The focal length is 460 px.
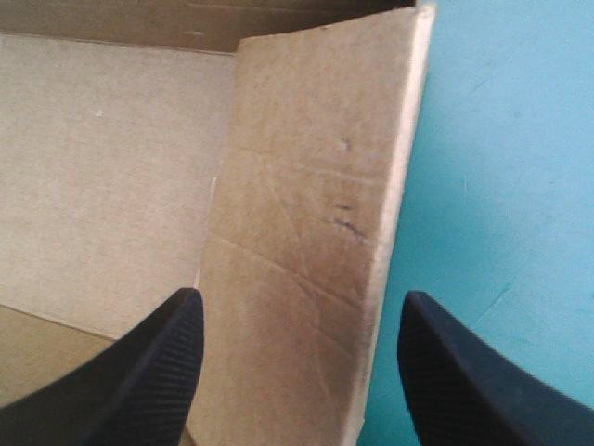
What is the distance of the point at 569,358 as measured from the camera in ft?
0.697

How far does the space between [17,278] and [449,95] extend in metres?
0.270

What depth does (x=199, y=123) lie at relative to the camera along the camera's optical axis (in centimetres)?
24.1

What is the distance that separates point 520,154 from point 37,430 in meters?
0.212

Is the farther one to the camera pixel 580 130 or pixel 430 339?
pixel 580 130

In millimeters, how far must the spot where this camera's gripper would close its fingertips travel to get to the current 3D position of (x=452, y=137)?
138

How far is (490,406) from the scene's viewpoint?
7.1 cm

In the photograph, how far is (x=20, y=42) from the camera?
0.900ft

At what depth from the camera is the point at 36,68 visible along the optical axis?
272mm

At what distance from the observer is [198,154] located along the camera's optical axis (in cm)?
24.2

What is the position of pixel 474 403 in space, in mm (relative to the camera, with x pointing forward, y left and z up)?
(76, -29, -33)

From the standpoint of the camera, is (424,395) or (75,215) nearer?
(424,395)

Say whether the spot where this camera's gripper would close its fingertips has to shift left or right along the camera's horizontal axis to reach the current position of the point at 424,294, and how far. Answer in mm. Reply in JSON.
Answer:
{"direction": "right", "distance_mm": 32}

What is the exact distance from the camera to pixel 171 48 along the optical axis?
24.4 centimetres

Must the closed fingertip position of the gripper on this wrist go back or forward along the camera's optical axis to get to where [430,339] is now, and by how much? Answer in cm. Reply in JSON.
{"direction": "back", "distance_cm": 2.4}

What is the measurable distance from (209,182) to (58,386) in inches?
6.73

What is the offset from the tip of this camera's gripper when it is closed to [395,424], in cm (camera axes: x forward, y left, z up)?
(11.4, -5.0, -8.1)

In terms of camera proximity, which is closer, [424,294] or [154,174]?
[424,294]

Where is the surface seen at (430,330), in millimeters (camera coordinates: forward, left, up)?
(97, -28, -27)

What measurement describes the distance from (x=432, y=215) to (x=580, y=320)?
0.262ft

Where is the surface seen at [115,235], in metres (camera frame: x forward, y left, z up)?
(0.260, 0.102, -0.019)

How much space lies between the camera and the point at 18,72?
0.277 m

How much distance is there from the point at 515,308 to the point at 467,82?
109mm

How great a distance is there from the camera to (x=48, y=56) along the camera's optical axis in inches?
10.60
